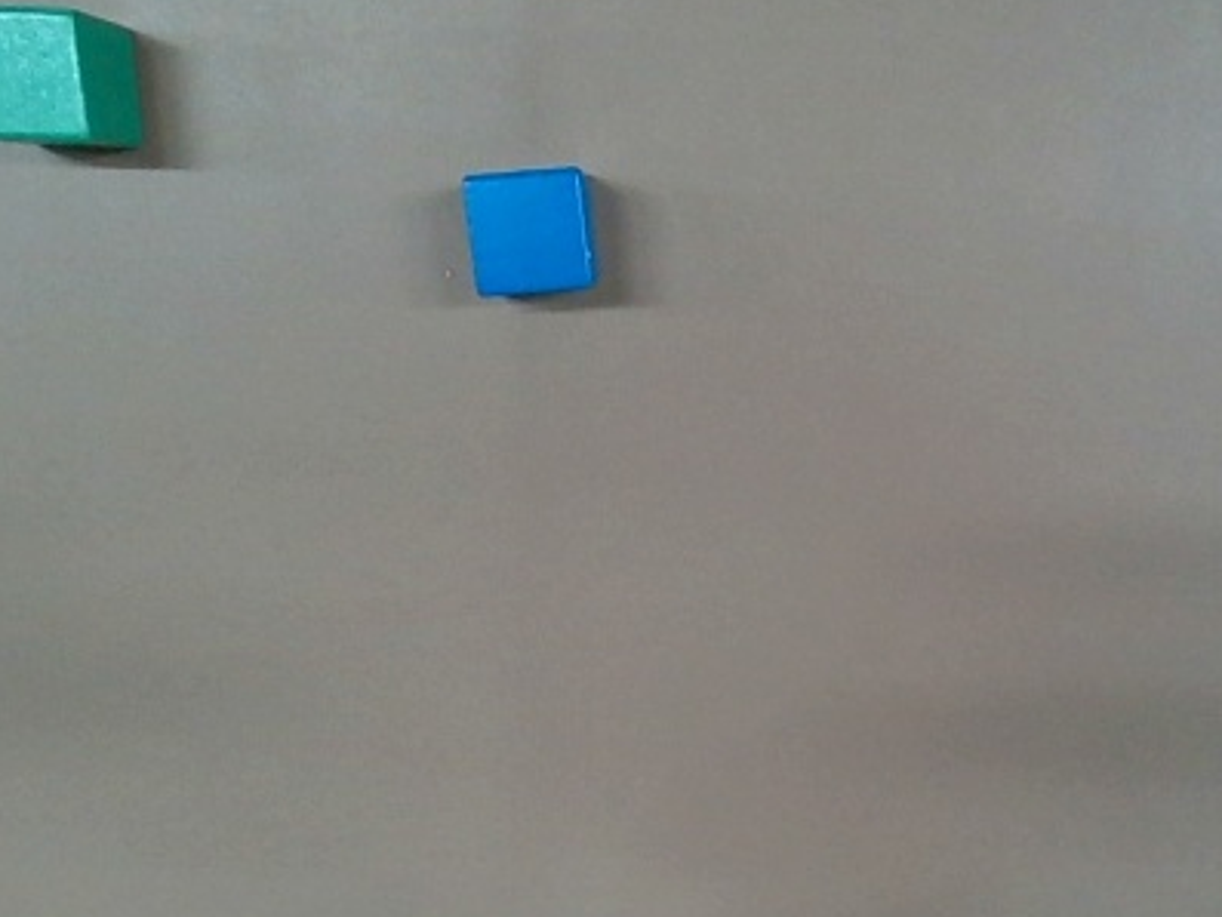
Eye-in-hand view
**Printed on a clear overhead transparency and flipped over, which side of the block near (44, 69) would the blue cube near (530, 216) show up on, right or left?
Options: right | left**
left

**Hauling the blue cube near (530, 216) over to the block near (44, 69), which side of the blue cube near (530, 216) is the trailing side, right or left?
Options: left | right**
right

